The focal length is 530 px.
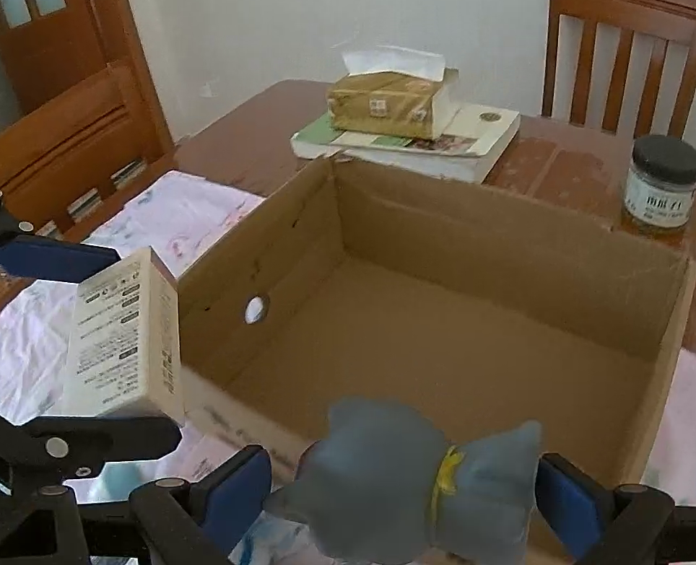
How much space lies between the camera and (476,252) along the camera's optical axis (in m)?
0.399

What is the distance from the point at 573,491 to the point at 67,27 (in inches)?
96.96

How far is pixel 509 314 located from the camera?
41.0cm

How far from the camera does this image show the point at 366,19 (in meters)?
1.432

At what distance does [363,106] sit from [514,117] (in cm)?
18.3

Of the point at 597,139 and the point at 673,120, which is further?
the point at 673,120

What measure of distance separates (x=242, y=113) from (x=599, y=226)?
59.3cm

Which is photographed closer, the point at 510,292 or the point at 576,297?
the point at 576,297

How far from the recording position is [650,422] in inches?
8.38

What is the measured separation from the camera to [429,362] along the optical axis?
15.35 inches

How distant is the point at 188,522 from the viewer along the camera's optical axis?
0.077 m

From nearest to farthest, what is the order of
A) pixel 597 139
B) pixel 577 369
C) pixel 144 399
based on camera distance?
1. pixel 144 399
2. pixel 577 369
3. pixel 597 139

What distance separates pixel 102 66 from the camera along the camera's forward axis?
2.005 meters

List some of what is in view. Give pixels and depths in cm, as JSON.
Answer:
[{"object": "grey plush toy", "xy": [416, 489], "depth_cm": 12.1}]

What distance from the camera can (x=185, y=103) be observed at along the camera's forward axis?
2176 mm

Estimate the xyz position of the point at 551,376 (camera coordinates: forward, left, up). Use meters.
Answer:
(0.362, -0.145, -0.066)

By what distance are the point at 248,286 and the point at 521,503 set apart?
30.8 centimetres

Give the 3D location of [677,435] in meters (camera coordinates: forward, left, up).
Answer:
(0.308, -0.225, -0.102)
